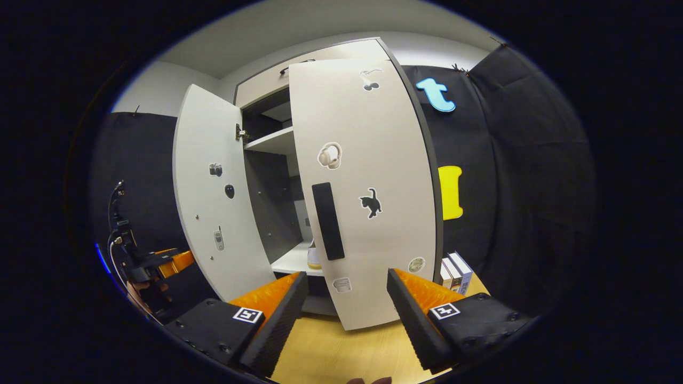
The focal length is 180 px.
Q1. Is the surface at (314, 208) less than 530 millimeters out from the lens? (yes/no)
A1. yes

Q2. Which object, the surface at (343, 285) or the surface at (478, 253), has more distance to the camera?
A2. the surface at (478, 253)

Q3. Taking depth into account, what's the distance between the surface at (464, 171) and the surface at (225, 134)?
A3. 1071 millimeters

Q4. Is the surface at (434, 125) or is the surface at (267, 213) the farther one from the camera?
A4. the surface at (434, 125)

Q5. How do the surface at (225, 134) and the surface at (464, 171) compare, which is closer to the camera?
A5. the surface at (225, 134)

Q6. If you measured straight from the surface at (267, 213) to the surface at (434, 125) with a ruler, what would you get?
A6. 934 millimeters

